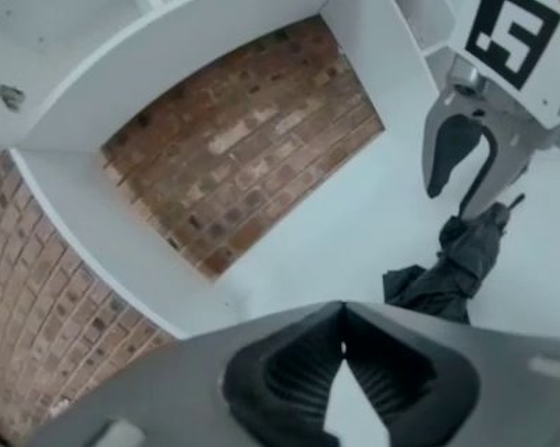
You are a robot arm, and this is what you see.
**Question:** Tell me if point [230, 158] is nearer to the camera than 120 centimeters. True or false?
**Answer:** True.

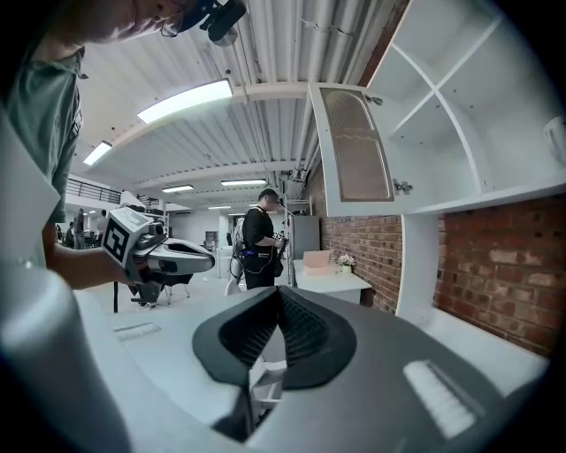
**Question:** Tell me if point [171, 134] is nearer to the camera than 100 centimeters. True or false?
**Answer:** False.

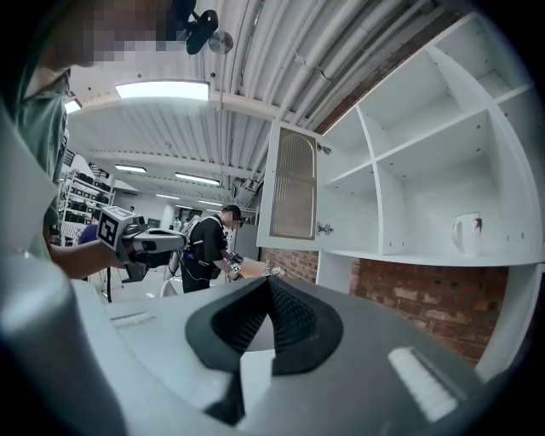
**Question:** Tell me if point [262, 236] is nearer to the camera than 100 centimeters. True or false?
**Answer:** True.

